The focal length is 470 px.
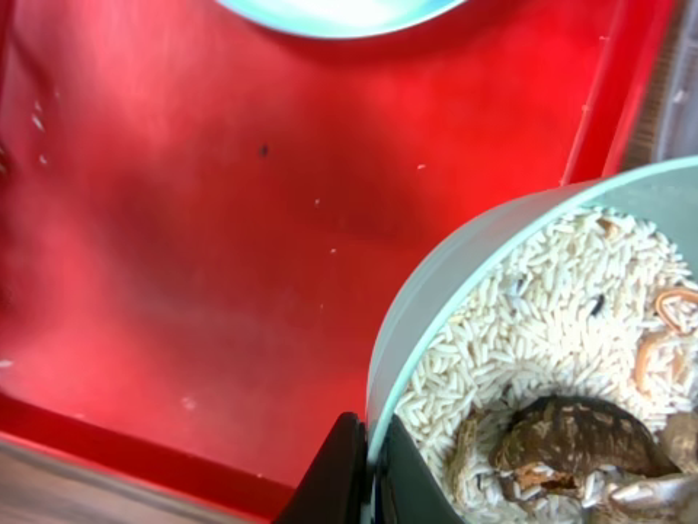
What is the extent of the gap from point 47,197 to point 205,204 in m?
0.082

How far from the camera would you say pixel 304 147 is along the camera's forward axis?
0.718 ft

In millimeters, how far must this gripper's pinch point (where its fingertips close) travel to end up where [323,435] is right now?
150

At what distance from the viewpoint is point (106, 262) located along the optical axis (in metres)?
0.238

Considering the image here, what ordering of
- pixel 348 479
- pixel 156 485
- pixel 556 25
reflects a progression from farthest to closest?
pixel 156 485 > pixel 556 25 > pixel 348 479

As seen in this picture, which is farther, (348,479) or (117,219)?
(117,219)

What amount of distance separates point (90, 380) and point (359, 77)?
20.2 cm

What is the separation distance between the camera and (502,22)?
20.2cm

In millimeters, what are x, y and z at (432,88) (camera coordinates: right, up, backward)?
(38, 78, -209)

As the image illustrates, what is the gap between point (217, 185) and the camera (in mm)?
226

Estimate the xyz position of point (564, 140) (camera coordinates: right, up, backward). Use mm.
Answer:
(95, 54, -203)

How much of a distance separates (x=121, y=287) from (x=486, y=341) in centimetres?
19.4

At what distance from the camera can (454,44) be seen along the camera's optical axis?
20.5 centimetres

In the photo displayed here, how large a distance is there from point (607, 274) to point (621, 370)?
0.025m

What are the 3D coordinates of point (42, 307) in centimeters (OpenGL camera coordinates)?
(-15.6, -2.3, -24.5)

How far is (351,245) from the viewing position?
22.1cm

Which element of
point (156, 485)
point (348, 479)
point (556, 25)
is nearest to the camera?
point (348, 479)

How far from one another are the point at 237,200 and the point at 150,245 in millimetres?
50

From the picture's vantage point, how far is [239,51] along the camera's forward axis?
0.218 m

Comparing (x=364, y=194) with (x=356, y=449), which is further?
(x=364, y=194)

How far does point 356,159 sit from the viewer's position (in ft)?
0.710

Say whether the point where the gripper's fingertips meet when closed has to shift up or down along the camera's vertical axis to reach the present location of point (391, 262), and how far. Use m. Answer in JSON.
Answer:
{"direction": "up", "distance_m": 0.034}

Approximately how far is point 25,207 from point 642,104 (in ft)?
0.947

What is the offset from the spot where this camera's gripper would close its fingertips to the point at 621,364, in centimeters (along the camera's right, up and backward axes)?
(6.5, 0.9, -2.0)

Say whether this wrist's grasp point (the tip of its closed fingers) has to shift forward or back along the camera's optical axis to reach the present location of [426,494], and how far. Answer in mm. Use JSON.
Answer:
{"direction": "back", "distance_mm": 33}

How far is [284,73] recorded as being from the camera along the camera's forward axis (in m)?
0.217

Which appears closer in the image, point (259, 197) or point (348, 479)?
point (348, 479)
